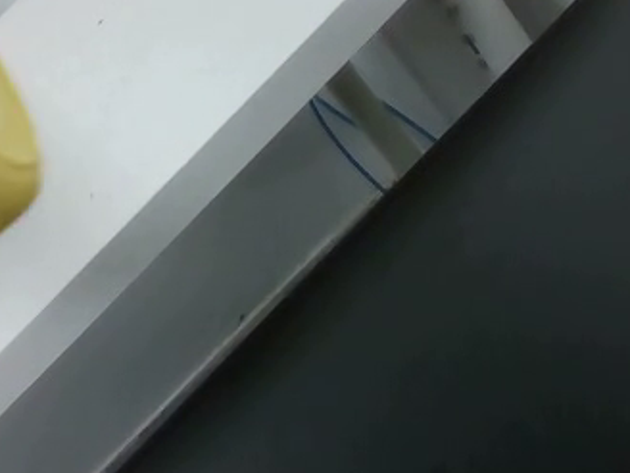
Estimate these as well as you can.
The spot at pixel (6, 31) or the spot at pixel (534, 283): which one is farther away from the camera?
Of the spot at pixel (6, 31) and the spot at pixel (534, 283), the one farther from the camera is the spot at pixel (6, 31).
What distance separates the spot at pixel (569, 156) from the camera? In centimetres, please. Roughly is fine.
In this image, the depth of the spot at pixel (569, 156) is roughly 61 cm.
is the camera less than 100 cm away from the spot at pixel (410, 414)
yes
